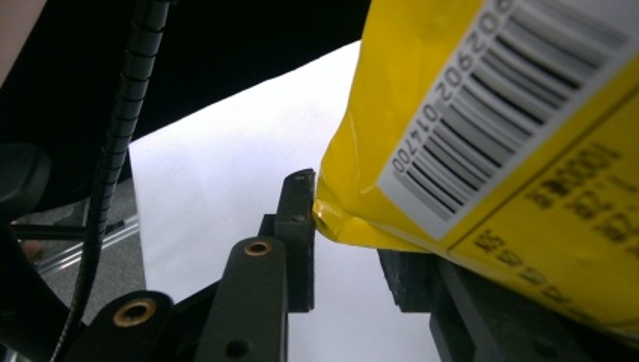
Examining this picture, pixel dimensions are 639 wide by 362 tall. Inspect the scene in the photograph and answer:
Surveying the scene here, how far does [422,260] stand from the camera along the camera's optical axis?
78mm

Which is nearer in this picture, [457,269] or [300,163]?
[457,269]

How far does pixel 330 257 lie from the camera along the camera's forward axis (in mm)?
233

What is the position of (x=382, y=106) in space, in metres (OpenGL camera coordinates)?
(0.013, 0.016, -0.069)

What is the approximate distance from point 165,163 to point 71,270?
1098 millimetres

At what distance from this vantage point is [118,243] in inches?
47.75

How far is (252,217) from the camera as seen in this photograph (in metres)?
0.271

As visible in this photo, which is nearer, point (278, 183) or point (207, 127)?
point (278, 183)

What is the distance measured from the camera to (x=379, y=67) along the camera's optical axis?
0.220ft

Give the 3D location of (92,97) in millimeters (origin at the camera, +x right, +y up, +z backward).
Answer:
(-638, 235, -917)

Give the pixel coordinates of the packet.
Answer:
(483, 128)

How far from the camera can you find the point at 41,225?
1119 millimetres

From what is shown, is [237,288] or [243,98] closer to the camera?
[237,288]

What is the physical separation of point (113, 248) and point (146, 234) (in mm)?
1117

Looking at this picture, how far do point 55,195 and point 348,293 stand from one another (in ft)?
4.305

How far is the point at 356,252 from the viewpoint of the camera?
0.231m

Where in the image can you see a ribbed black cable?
[124, 128]

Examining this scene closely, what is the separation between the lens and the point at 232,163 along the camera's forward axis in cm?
32.0

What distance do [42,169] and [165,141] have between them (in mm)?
139
